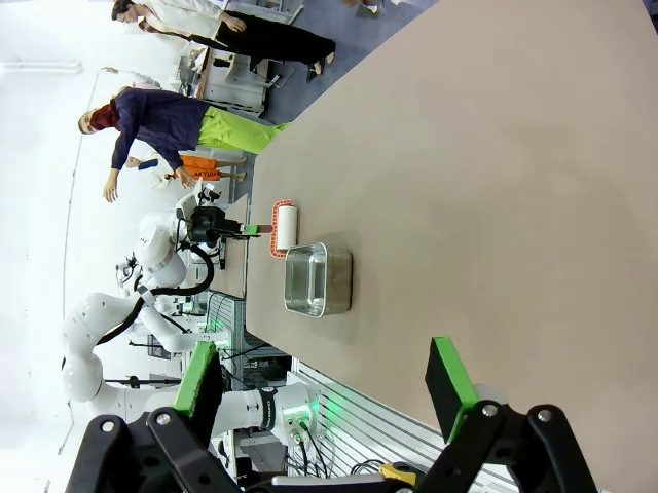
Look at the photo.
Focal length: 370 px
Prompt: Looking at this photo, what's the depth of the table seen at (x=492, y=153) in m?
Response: 0.378 m.

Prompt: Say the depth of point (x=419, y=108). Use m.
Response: 0.494 m.

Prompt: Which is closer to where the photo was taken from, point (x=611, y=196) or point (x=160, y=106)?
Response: Point (x=611, y=196).

